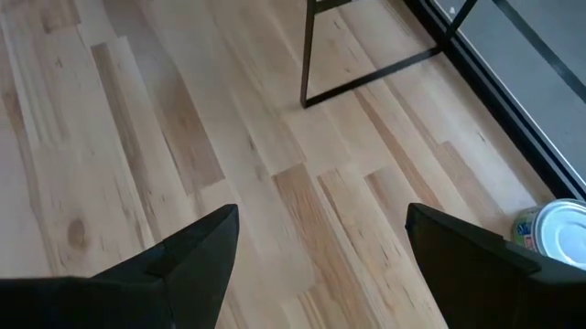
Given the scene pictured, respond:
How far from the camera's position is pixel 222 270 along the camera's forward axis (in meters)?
0.09

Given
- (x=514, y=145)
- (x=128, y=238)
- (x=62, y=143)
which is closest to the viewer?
(x=128, y=238)

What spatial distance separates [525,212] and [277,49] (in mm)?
339

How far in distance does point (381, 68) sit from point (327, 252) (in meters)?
0.24

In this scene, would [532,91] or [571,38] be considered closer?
[532,91]

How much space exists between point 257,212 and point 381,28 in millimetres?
292

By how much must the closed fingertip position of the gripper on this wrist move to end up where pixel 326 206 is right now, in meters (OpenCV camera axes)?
(0.018, 0.026, 0.203)

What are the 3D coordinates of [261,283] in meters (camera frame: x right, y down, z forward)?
(-0.036, 0.114, 0.283)

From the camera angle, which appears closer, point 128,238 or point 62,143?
point 128,238

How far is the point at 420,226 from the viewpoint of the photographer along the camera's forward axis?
0.10m

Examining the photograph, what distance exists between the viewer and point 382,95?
0.36 metres

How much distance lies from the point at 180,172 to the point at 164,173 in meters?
0.02

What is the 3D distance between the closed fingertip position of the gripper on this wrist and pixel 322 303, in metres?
0.21

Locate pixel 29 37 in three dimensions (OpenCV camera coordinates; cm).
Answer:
(-33.1, -15.6, 36.1)

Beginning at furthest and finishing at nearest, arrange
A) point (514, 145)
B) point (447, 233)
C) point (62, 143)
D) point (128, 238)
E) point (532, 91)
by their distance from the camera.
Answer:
point (532, 91) → point (514, 145) → point (62, 143) → point (128, 238) → point (447, 233)

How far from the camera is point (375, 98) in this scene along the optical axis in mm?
359

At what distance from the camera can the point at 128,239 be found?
289mm

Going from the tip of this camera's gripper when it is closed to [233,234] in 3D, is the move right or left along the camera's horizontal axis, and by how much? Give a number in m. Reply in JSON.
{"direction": "left", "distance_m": 0.032}

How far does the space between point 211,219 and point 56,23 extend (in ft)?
1.45

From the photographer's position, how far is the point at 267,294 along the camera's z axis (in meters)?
0.28

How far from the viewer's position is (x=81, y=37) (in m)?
0.36

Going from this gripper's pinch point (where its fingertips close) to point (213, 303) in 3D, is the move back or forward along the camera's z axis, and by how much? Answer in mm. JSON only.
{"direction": "back", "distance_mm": 26}

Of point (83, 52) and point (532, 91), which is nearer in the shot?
point (83, 52)

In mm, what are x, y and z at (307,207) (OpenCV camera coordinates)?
(9, 45, 310)

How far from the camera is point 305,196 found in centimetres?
31.5

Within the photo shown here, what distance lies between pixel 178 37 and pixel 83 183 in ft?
0.67

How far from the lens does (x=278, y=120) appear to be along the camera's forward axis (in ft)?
1.12
